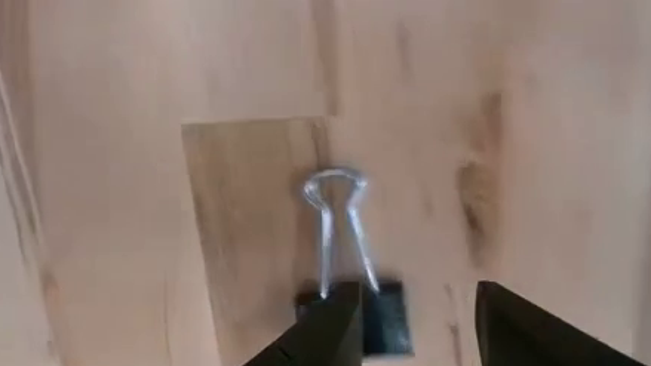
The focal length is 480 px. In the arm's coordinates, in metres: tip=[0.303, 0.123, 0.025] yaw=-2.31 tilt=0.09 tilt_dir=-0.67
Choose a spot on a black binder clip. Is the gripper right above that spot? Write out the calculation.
Black binder clip: pixel (381, 292)
Going straight down, the gripper lands at: (417, 253)
Gap right in the image ≈ -0.010 m
Gap up in the image ≈ -0.012 m
Image right, in the arm's axes = (cos(yaw), sin(yaw)) = (cos(-2.31), sin(-2.31)) = (-0.674, -0.739)
Image up, in the arm's axes = (-sin(yaw), cos(yaw)) = (0.739, -0.674)
Move = gap right × image right + gap up × image up = -0.010 × (-0.674, -0.739) + (-0.012) × (0.739, -0.674) = (-0.002, 0.015) m
Target = tip + move = (0.303, 0.123) + (-0.002, 0.015) = (0.301, 0.138) m
Length of the move = √((-0.002)² + 0.015²) = 0.015 m
Lined up (within 0.02 m)? 0.015 < 0.02, so yes
